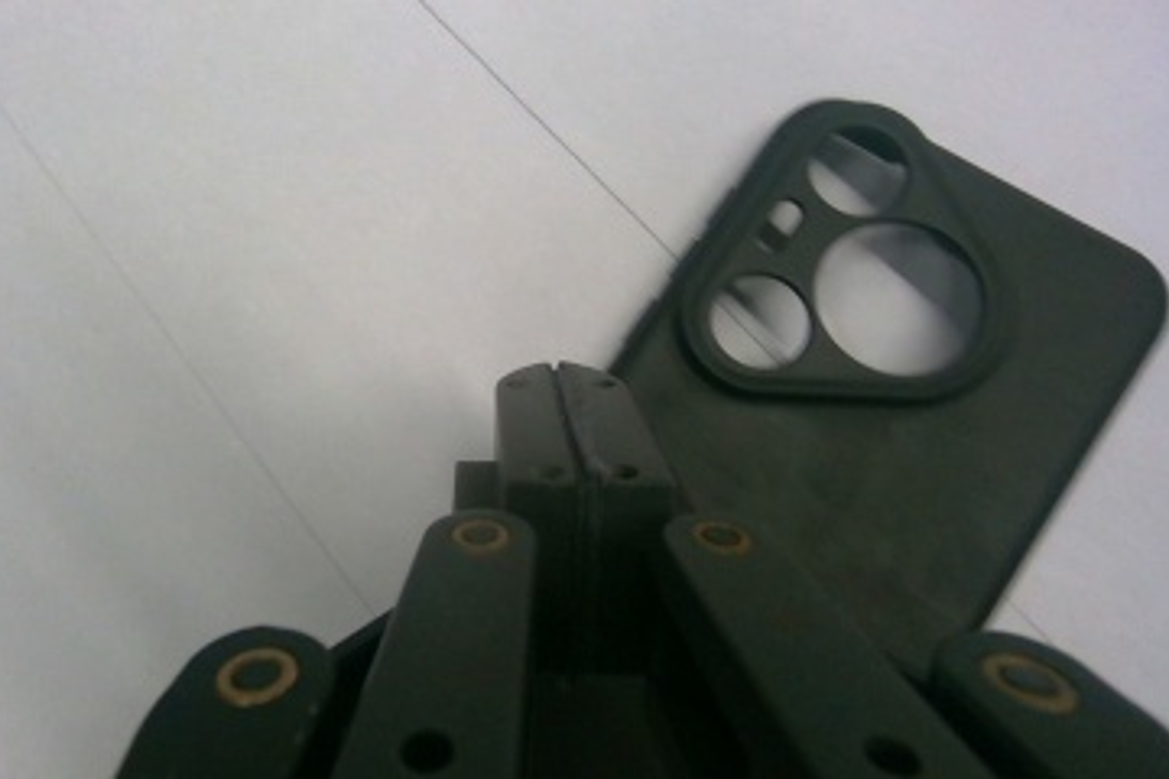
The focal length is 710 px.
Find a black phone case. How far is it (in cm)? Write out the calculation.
Location: (897, 472)
Endpoints: (686, 260), (1062, 486)
Size in the image = √((1062 - 686)² + (486 - 260)²) = 439 px
Actual size ≈ 7.5 cm
Distance = focal length × actual size / size in the image = 710 × 7.5 / 439 = 12.1 cm
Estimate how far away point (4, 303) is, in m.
0.157
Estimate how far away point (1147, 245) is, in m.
0.138
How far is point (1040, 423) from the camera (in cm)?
12.2
